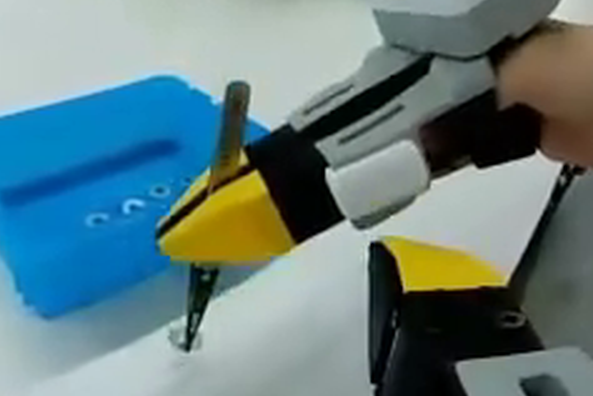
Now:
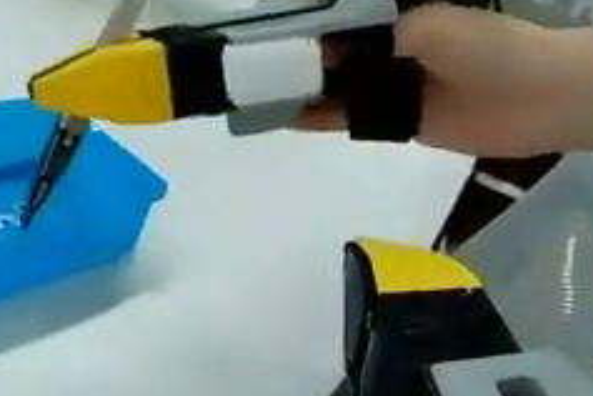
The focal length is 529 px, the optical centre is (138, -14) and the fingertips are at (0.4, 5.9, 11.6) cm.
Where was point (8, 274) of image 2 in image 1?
[136, 260]
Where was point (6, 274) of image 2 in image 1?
[133, 260]
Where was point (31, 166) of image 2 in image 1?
[164, 145]
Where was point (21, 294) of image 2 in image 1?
[149, 279]
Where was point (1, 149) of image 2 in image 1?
[126, 133]
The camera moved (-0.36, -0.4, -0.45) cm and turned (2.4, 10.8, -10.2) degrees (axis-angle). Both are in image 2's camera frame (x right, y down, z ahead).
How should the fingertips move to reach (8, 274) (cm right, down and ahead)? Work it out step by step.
Same point in image 1: (136, 260)
Lens distortion: too large to triangulate
Estimated depth ≈ 22.9 cm
Right of the camera ≈ -6.4 cm
Down from the camera ≈ 14.3 cm
From the fingertips = (right, down, depth) - fingertips = (-6.4, 14.3, 22.9) - (0.4, 5.9, 11.6) = (-6.8, 8.4, 11.3) cm
If I closed now, would that point be between the fingertips? no
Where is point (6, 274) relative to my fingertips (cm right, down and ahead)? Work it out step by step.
Same point in image 1: (133, 260)
Lens distortion: too large to triangulate
Estimated depth ≈ 22.8 cm
Right of the camera ≈ -6.5 cm
Down from the camera ≈ 14.2 cm
From the fingertips = (right, down, depth) - fingertips = (-6.5, 14.2, 22.8) - (0.4, 5.9, 11.6) = (-6.9, 8.3, 11.2) cm
If I closed now, would that point be between the fingertips? no
